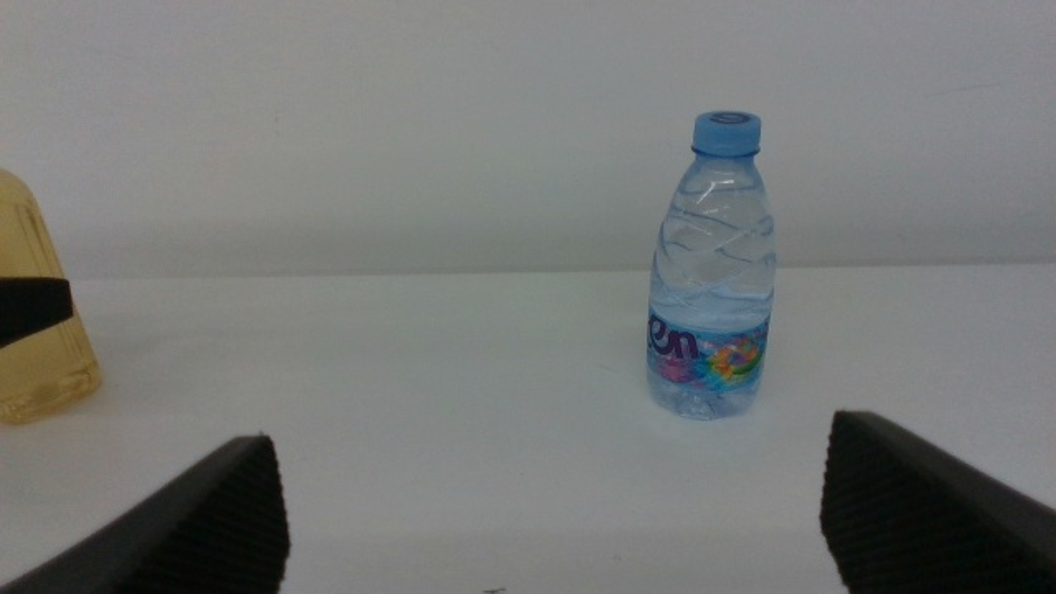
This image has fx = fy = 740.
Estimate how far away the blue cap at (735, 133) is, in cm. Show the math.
True size ≈ 3.0 cm
Edges: (695, 133), (759, 133)
Size in the image = 759 - 695 = 64 px
Distance from the camera = focal length · true size / size in the image = 740 · 3.0 / 64 = 34.7 cm
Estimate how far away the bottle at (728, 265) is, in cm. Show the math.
True size ≈ 6.1 cm
Edges: (653, 262), (775, 268)
Size in the image = √((775 - 653)² + (268 - 262)²) = 122 px
Distance from the camera = focal length · true size / size in the image = 740 · 6.1 / 122 = 37.0 cm
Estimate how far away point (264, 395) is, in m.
0.461
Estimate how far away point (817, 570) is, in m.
0.331
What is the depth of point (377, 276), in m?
0.610
